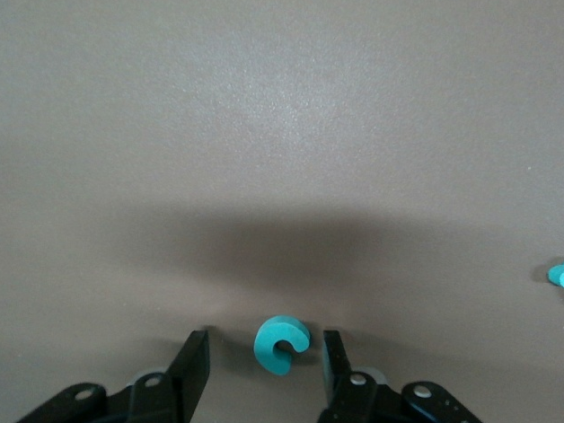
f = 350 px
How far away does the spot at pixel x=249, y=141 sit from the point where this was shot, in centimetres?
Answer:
15.1 centimetres
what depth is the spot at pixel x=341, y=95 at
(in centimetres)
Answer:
14.8 centimetres
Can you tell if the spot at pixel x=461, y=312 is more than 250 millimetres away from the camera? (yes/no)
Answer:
No
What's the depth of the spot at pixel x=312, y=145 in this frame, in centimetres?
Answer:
15.1 centimetres
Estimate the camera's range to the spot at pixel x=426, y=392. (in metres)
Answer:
0.103 metres
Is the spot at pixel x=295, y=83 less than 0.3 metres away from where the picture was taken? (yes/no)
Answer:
Yes
